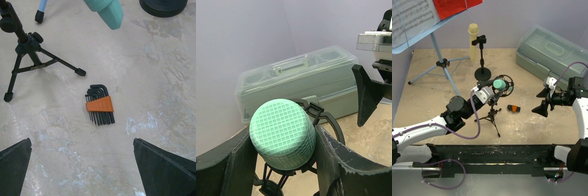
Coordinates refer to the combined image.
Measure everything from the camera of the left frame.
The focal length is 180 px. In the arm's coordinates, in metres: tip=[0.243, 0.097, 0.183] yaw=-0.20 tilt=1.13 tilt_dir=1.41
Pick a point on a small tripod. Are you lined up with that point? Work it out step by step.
Small tripod: pixel (27, 49)
Spot straight below the gripper: (91, 159)
Offset right in the image: about -0.102 m
Offset up in the image: about 0.174 m
Image right, in the arm's axes = (cos(yaw), sin(yaw)) = (cos(-0.20), sin(-0.20)) = (0.980, -0.199)
Image up, in the arm's axes = (-sin(yaw), cos(yaw)) = (0.199, 0.980)
Move = offset right * image right + offset up * image up = -0.102 * (0.980, -0.199) + 0.174 * (0.199, 0.980) = (-0.065, 0.191) m
Target = tip + move = (0.243, 0.097) + (-0.065, 0.191) = (0.178, 0.288) m
Length of the move = sqrt((-0.065)^2 + 0.191^2) = 0.202 m
Lined up (within 0.02 m)? 0.202 >= 0.02, so no
